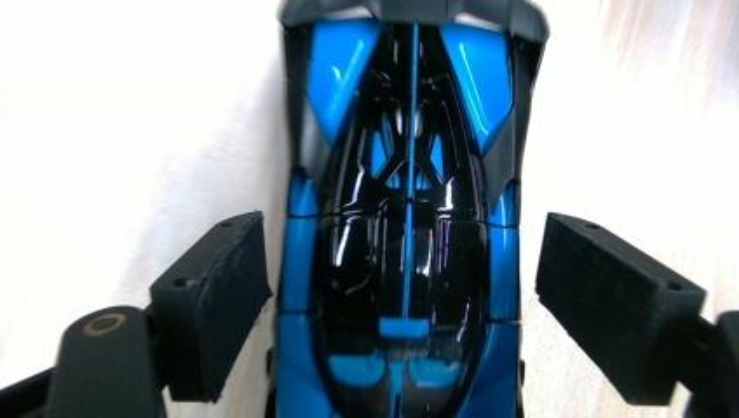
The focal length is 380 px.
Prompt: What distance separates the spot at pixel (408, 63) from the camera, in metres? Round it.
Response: 0.10 m.

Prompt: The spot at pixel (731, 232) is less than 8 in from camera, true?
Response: Yes.

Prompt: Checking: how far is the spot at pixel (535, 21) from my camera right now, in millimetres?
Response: 95 mm.

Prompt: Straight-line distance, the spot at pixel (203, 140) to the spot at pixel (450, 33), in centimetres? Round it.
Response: 8 cm.

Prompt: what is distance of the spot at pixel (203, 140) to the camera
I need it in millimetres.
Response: 123 mm.

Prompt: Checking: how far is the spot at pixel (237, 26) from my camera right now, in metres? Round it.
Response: 0.13 m.

